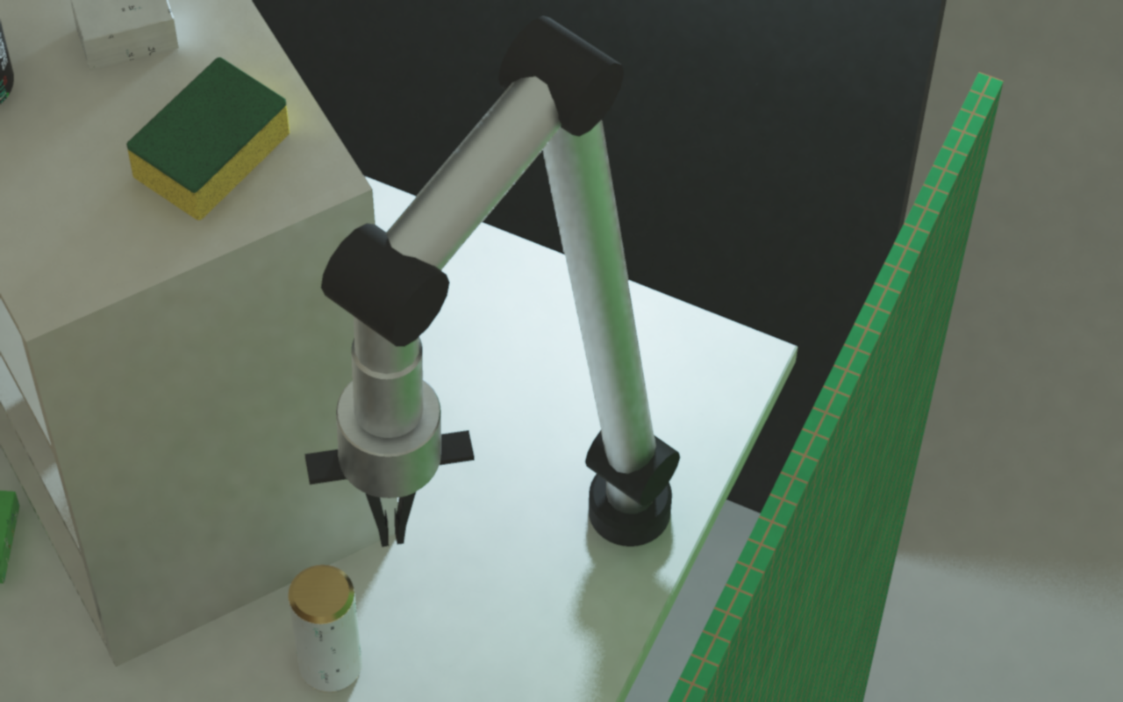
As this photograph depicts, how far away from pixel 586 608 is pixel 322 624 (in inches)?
10.30

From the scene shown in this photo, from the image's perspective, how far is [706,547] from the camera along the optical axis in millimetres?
3415

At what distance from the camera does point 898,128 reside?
2734mm

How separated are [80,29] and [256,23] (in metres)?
0.133

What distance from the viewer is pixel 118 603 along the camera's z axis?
2.343 m

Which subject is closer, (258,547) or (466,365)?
(258,547)

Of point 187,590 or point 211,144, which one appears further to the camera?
point 187,590

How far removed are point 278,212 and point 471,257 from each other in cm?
60.6

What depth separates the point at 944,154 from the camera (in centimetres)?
216.1

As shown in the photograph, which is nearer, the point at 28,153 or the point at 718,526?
the point at 28,153

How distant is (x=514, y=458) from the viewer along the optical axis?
99.85 inches

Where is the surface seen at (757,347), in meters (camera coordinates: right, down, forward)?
(0.176, -0.003, 2.600)

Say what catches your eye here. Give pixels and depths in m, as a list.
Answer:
- sponge (208, 138): 2.039 m

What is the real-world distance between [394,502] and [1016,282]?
138.5 cm

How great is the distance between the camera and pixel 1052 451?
3.489 meters

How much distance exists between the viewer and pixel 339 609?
2.306 m

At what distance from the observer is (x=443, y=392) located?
2571 millimetres

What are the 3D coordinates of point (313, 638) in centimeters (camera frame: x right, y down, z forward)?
(-19.9, 23.1, 232.7)
